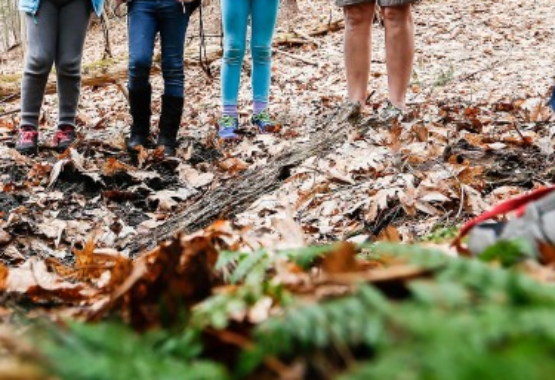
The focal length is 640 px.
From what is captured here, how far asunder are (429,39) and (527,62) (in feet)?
7.12

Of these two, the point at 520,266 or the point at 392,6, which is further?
the point at 392,6

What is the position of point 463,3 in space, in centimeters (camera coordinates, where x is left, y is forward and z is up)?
(-316, 1158, 325)

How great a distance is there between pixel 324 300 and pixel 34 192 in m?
3.23

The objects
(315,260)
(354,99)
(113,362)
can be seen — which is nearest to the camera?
(113,362)

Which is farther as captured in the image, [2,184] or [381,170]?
[2,184]

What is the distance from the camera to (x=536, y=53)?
7.83 meters

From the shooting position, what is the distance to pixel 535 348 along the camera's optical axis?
638mm

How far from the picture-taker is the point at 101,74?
24.7ft

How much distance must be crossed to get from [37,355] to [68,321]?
141 millimetres

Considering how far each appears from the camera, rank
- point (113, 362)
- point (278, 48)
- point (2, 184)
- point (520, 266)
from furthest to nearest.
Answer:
point (278, 48)
point (2, 184)
point (520, 266)
point (113, 362)

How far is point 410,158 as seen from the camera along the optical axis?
3.32 m

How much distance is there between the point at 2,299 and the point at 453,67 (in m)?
6.41

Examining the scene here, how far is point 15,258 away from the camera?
9.02ft

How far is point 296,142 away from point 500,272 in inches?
137

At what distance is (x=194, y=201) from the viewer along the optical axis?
3607 millimetres

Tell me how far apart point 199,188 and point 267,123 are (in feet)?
4.38

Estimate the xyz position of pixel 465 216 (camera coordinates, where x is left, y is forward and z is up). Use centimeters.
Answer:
(-67, 256, -9)

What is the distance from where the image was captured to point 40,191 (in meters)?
3.83

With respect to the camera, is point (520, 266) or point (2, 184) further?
point (2, 184)

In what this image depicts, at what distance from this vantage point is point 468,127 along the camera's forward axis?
3.88 m

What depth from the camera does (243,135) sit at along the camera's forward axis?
199 inches

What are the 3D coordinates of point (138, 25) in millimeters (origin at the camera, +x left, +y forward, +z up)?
(1057, 4726, 1252)
